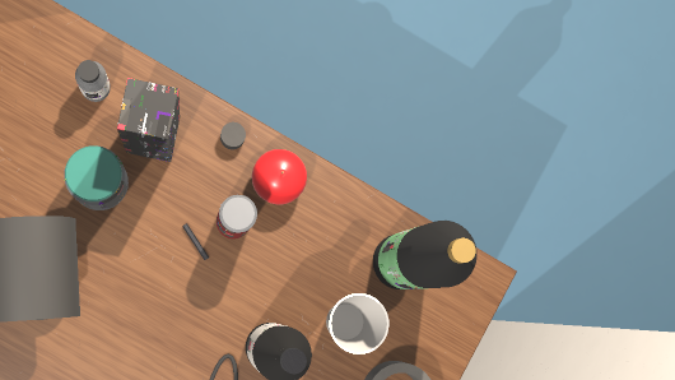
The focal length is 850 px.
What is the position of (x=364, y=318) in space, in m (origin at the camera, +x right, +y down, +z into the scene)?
(0.042, 0.198, 1.318)

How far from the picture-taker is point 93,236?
4.180 feet

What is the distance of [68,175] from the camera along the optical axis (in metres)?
1.183

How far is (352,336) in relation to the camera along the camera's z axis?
4.331 ft

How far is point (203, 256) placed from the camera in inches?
50.92

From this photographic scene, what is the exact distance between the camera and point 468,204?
2083 mm

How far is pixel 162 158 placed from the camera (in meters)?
1.291

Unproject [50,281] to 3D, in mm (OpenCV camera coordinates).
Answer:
(-213, 67, 619)

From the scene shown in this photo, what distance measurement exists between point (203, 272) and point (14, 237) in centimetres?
68.9

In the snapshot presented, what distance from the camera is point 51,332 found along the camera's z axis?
124.5cm

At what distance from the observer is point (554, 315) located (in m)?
2.086

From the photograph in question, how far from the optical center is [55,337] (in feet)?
4.086

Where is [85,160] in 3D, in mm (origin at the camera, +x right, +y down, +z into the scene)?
(-355, -43, 1190)

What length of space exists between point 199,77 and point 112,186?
857mm
